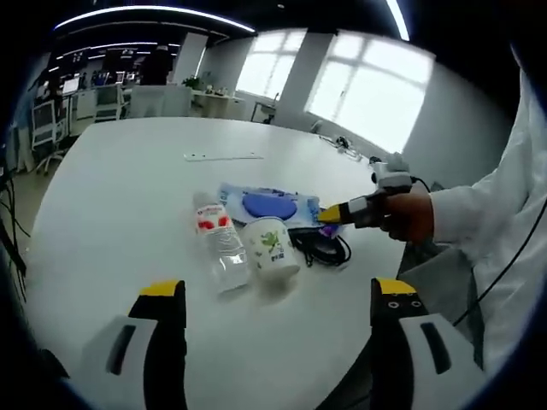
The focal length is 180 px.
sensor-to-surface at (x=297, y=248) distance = 32.5cm.
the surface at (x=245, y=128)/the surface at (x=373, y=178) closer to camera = The surface at (x=373, y=178).
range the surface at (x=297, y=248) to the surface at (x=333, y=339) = 17.8cm.
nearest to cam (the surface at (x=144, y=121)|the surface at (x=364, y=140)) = The surface at (x=144, y=121).
